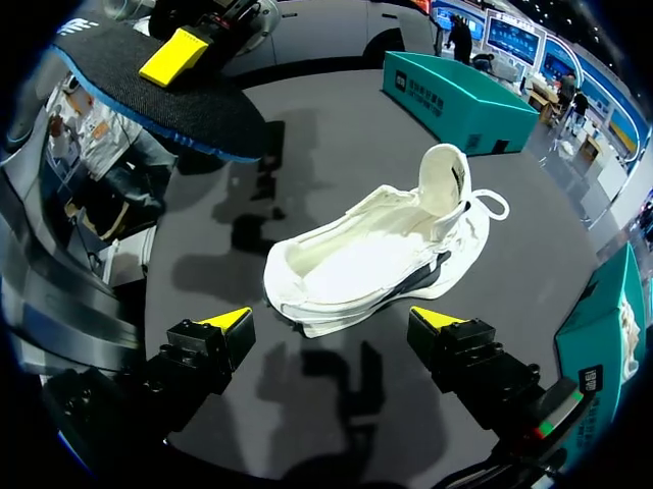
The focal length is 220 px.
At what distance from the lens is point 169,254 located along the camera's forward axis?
0.285 meters

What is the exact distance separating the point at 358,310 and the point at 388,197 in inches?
3.91

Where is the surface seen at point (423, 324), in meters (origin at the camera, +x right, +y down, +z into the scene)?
(0.044, 0.043, 0.090)

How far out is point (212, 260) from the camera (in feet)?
0.912

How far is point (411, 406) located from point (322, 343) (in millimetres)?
130

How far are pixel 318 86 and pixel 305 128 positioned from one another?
11.77 inches

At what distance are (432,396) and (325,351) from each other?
137mm

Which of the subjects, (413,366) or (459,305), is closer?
(413,366)

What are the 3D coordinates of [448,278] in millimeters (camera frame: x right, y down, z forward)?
(130, 49, 213)

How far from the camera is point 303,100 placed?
20.98 inches

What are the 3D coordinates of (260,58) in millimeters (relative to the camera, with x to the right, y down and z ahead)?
(-739, -1840, 1617)

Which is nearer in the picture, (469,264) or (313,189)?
(469,264)

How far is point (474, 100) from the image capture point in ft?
0.858

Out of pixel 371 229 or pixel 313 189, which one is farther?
pixel 313 189

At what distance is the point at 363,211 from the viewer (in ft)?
0.620

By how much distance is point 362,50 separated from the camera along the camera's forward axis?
1.789m

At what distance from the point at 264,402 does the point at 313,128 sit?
497 mm

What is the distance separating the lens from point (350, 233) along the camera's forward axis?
8.23 inches

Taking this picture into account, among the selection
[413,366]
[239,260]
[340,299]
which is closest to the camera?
[340,299]

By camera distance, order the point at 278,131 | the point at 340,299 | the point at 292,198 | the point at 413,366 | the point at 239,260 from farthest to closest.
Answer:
the point at 278,131
the point at 292,198
the point at 239,260
the point at 413,366
the point at 340,299

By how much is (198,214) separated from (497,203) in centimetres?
53.7

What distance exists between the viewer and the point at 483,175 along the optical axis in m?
0.347

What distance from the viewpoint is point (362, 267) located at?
0.231m
